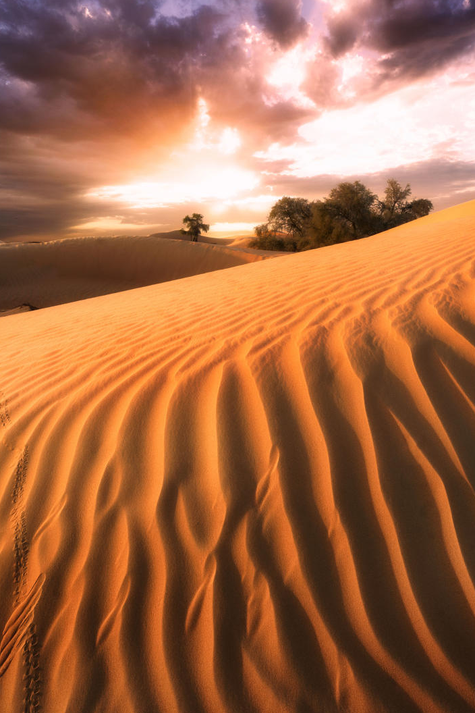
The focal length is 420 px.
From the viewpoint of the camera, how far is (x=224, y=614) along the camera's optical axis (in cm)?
156

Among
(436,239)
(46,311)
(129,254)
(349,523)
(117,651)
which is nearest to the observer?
(117,651)

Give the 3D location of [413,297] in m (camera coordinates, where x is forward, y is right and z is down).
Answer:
(3.09, 1.29, -0.43)

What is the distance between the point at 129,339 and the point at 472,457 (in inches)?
97.5

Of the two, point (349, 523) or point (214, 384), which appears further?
point (214, 384)

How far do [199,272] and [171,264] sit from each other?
133 cm

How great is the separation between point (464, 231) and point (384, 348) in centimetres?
375

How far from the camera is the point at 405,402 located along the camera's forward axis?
2.21 m

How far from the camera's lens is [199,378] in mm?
2557

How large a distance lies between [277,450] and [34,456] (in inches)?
50.8

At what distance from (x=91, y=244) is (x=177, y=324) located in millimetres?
18136

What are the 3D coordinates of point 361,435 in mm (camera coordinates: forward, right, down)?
(2077, 611, 388)

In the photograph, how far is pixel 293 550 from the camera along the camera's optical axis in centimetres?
171

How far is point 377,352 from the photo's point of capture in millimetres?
2521

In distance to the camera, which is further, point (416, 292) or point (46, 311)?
point (46, 311)

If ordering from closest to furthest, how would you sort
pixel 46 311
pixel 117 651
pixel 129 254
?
1. pixel 117 651
2. pixel 46 311
3. pixel 129 254

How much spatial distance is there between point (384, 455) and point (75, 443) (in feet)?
5.24

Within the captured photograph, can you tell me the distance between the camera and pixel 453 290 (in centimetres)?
313

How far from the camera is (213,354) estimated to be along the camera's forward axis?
2767 millimetres

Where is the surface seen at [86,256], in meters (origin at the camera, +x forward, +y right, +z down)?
(19.24, -6.79, -4.46)

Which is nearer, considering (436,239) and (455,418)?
(455,418)

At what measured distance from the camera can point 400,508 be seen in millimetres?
1802

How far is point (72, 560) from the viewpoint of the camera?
5.83ft
